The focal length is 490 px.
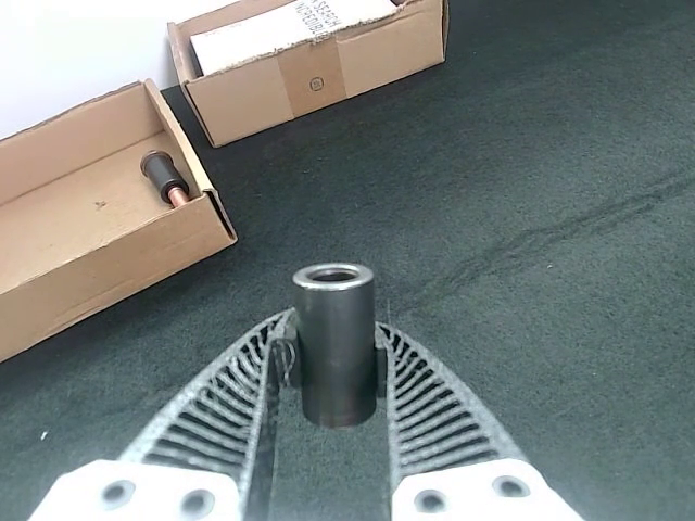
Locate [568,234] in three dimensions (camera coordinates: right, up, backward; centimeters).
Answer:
(11.3, 0.9, -24.9)

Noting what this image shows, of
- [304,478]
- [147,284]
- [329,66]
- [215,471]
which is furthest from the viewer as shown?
[329,66]

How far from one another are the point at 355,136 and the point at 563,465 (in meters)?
0.242

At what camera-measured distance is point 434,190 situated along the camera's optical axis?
29.2 centimetres

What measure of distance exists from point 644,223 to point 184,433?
23.8 cm

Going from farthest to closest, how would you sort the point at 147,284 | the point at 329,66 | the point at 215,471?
the point at 329,66 > the point at 147,284 > the point at 215,471

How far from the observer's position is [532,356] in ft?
0.692

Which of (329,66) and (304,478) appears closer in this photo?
(304,478)

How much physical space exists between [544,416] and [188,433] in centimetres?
15.2

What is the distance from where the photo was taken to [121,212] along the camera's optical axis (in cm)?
32.6

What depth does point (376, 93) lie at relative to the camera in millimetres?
377

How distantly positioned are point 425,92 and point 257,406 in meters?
0.316

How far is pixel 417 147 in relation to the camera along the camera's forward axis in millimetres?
323

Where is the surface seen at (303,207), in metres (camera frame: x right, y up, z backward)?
(-0.025, 0.028, -0.306)

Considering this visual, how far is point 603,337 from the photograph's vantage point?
0.687 ft

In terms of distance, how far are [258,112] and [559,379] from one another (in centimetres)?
25.7

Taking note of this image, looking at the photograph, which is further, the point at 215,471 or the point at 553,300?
the point at 553,300

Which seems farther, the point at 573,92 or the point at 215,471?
the point at 573,92

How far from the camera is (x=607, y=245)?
0.239 m

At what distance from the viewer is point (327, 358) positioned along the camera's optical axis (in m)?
0.119

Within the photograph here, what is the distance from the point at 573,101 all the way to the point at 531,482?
0.983 ft

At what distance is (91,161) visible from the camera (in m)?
0.370

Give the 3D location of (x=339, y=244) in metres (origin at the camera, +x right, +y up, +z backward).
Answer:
(-0.002, 0.005, -0.279)
